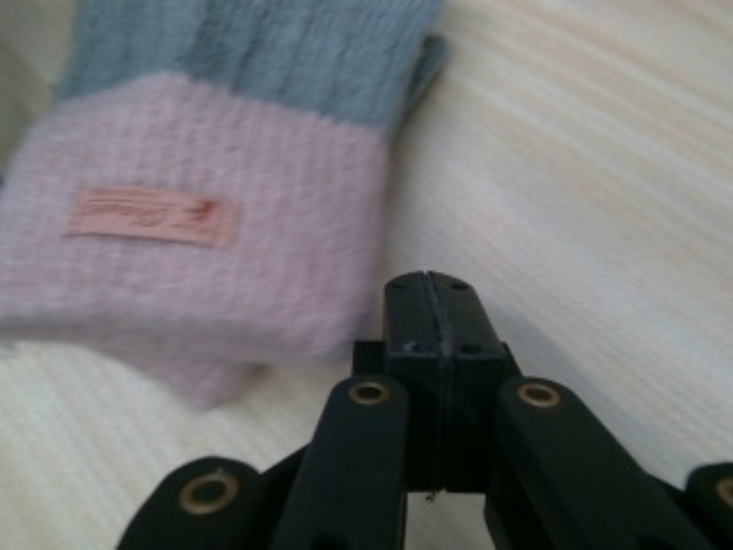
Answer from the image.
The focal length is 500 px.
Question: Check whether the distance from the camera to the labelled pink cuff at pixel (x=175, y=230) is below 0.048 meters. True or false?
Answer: False

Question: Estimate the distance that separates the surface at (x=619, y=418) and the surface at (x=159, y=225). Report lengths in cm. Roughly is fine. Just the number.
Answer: 11

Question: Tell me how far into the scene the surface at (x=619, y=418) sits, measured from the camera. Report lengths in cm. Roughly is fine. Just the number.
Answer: 11

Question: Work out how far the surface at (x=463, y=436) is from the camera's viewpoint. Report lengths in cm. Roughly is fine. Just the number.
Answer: 8

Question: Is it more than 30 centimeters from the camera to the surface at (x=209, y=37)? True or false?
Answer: False

